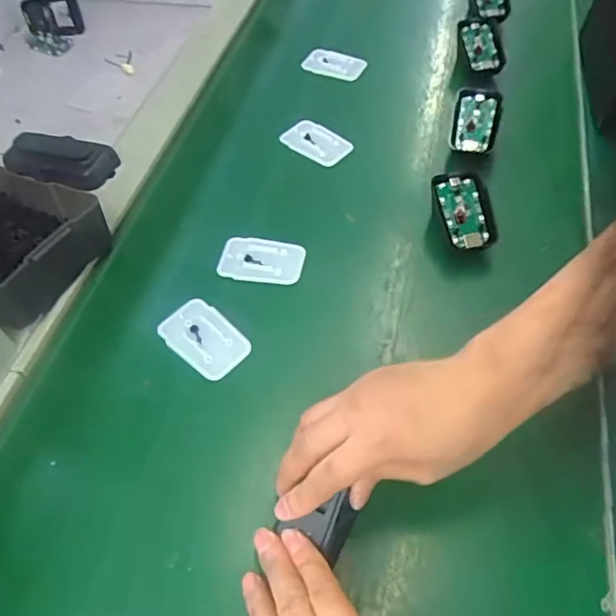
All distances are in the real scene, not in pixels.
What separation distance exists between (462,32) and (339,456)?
1.693 ft

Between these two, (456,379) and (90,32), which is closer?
(456,379)

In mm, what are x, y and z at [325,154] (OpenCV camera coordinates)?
(17, -152, 525)

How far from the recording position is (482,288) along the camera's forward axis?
1.460 ft

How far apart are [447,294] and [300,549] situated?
23.5 centimetres

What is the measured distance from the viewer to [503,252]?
453 millimetres

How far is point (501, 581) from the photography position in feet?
1.03

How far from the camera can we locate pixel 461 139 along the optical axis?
19.97 inches

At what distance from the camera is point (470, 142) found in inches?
19.67

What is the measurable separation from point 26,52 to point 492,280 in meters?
0.61

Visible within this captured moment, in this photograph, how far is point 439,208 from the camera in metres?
0.45

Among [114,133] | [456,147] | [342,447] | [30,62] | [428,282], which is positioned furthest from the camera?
[30,62]

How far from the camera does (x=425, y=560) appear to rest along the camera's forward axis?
12.85 inches

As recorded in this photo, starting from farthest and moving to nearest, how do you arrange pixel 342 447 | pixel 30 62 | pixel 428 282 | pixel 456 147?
pixel 30 62
pixel 456 147
pixel 428 282
pixel 342 447

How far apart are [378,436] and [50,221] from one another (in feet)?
1.15

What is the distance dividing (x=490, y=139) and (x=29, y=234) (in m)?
0.42

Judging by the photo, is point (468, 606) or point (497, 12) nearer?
point (468, 606)

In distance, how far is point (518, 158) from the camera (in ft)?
1.62

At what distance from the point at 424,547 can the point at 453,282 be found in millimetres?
213

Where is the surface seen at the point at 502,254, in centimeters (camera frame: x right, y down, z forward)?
(16.5, -4.6, 45.3)

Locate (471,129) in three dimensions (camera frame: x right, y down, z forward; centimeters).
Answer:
(15.7, -17.1, 50.9)

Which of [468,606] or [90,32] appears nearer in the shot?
[468,606]

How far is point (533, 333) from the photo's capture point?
29.2cm
